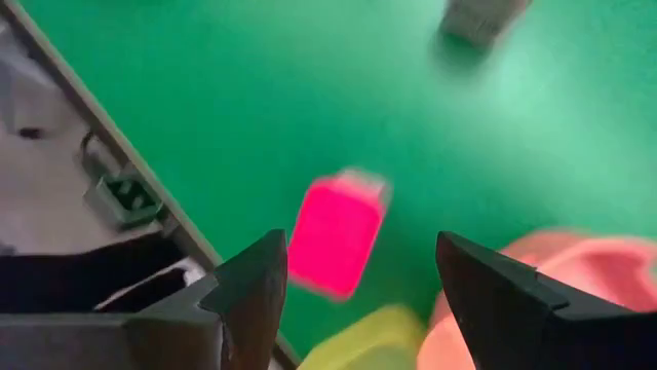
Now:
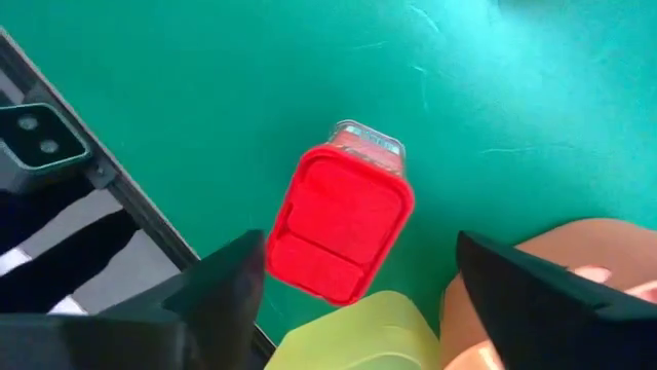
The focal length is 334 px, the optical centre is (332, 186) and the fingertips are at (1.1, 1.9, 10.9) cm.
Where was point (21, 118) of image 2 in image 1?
[121, 186]
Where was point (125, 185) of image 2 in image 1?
[186, 230]
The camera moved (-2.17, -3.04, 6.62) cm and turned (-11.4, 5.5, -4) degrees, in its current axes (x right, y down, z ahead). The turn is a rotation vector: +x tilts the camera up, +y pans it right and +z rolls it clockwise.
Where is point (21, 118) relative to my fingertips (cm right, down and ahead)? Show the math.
In image 1: (121, 186)
Lens distortion: small
With the camera's turn undone = (121, 186) rotated by (11.4, -5.5, 4) degrees = (70, 99)
Parallax in x = 70 - 21 = 49 px
Pixels from centre = 70 - 332 = -262 px
Depth = (focal length * move right - pixels from centre * move ahead) / parallax = (334 * (-2.17) - (-262) * 6.62) / 49 = (-724.78 - (-1734.44)) / 49 = 1009.66 / 49 = 20.6 cm
Right of the camera: about -19.5 cm
Down from the camera: about -4.2 cm
From the fingertips = (right, down, depth) - fingertips = (-19.5, -4.2, 20.6) - (1.1, 1.9, 10.9) = (-20.6, -6.1, 9.7) cm
Between the fingers? no
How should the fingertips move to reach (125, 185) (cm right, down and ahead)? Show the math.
In image 1: (186, 230)
Lens distortion: small
With the camera's turn undone = (186, 230) rotated by (11.4, -5.5, 4) degrees = (146, 152)
Parallax in y = 152 - 185 = -33 px
Pixels from centre = 152 - 186 = -34 px
Depth = (focal length * move down - pixels from centre * move ahead) / parallax = (334 * (-3.04) - (-34) * 6.62) / (-33) = (-1015.36 - (-225.08)) / (-33) = -790.28 / (-33) = 23.9 cm
Right of the camera: about -15.0 cm
Down from the camera: about -0.1 cm
From the fingertips = (right, down, depth) - fingertips = (-15.0, -0.1, 23.9) - (1.1, 1.9, 10.9) = (-16.1, -2.0, 13.0) cm
Between the fingers? no
